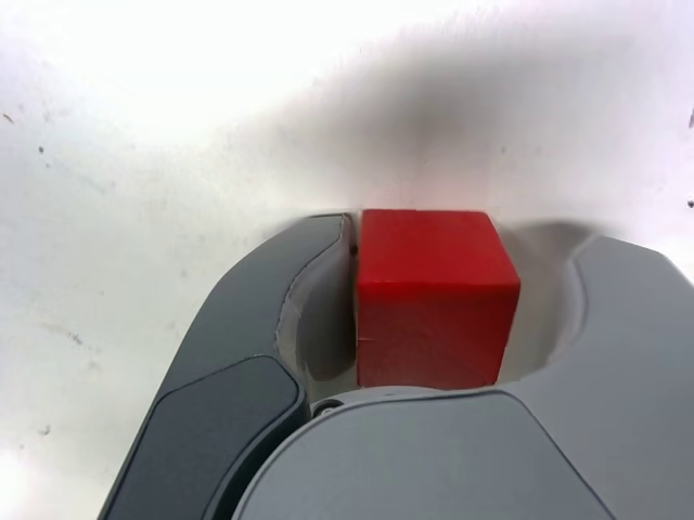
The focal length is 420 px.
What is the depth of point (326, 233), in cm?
11.4
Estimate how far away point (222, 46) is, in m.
0.11
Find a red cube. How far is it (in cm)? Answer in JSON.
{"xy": [434, 294], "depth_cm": 10.3}
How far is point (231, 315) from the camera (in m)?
0.09
